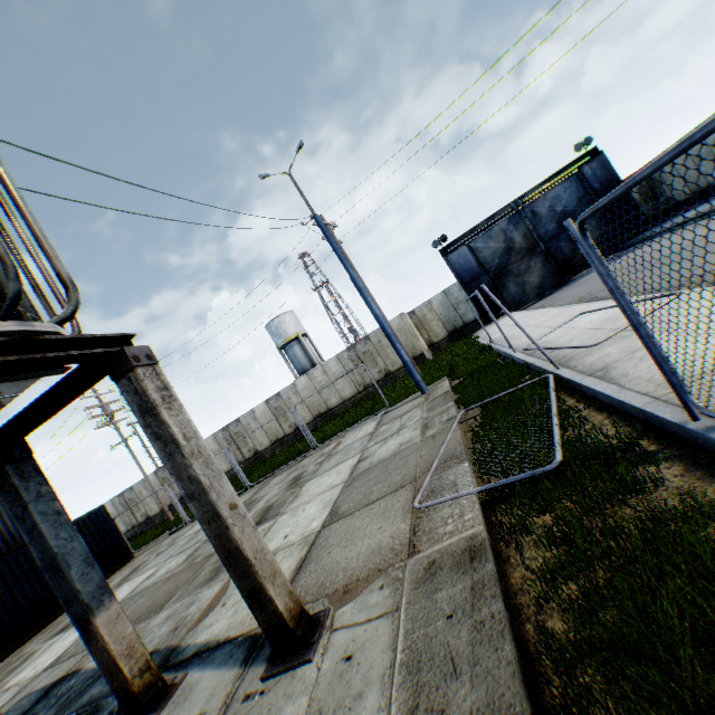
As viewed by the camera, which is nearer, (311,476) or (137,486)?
(311,476)

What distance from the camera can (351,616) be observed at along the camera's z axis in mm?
3564

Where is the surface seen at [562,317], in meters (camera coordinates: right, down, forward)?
(6.61, -1.28, 11.53)

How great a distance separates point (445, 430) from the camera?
750cm

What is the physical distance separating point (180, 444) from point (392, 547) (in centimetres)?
273

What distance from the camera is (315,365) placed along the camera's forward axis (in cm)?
4312

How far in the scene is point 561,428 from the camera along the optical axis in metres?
4.90

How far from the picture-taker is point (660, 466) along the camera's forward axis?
3.31 m

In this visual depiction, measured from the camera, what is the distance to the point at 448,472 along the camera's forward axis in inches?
215

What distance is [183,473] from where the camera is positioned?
3561 millimetres

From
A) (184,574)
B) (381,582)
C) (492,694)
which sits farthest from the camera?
(184,574)

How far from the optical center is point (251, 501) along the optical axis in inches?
515

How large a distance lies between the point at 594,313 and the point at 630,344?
406 cm

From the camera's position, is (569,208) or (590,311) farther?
(569,208)

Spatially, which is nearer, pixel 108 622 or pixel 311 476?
pixel 108 622

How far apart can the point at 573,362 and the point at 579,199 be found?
2118 centimetres

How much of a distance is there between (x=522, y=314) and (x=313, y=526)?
1600 cm

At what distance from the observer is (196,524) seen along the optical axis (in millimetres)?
15727

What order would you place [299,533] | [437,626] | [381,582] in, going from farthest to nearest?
1. [299,533]
2. [381,582]
3. [437,626]

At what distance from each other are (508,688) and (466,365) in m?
11.6

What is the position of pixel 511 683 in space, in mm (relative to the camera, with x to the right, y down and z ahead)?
(910, 1929, 2117)

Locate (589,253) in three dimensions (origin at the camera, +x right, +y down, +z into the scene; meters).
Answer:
(2.14, -0.96, 3.29)

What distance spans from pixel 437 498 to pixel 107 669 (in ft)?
14.0
